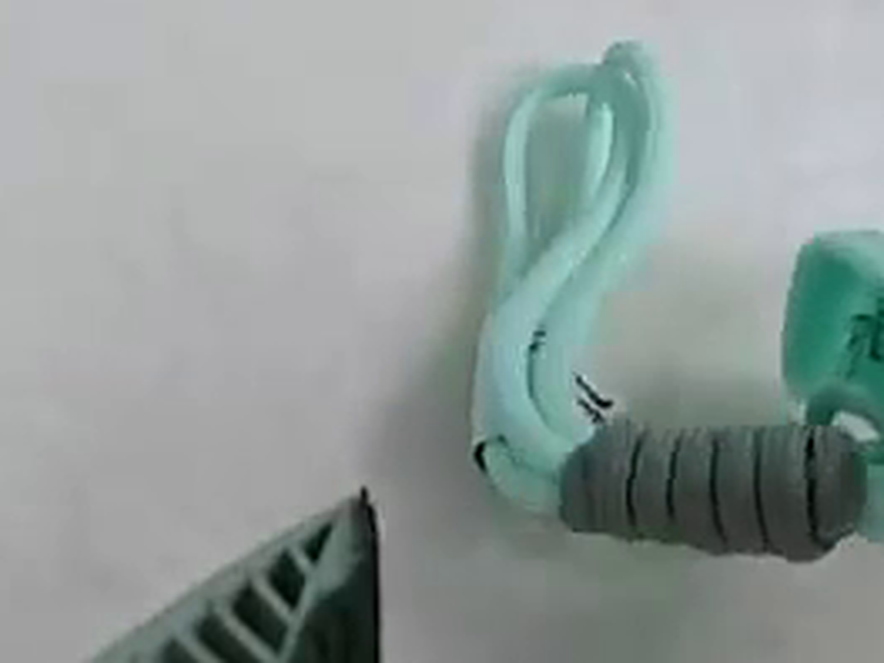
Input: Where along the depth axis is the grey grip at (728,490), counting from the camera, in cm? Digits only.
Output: 17.6
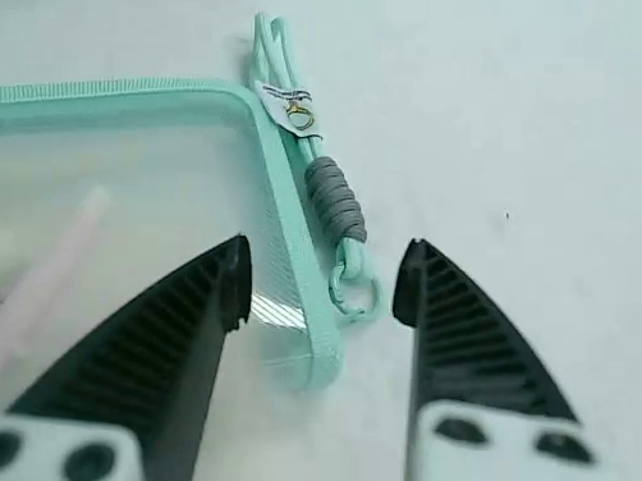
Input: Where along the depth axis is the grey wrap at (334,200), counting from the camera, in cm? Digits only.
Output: 21.3
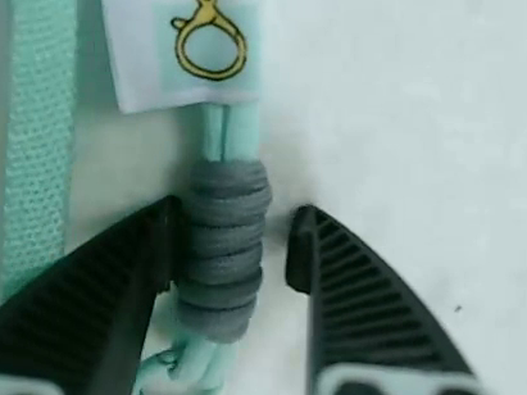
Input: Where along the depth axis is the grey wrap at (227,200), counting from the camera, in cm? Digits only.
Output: 11.7
